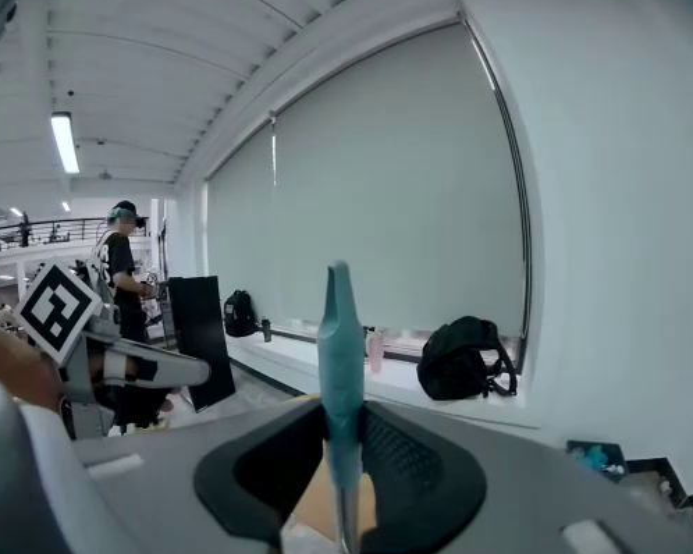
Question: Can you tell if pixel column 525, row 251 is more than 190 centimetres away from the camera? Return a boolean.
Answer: false

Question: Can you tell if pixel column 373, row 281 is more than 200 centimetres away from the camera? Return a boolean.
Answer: false

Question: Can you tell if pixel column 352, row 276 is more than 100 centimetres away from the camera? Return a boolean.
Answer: true

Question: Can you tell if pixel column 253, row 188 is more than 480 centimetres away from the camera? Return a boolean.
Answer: false

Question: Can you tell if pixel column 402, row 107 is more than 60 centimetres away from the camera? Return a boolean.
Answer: true

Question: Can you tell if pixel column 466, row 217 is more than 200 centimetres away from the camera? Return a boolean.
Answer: false

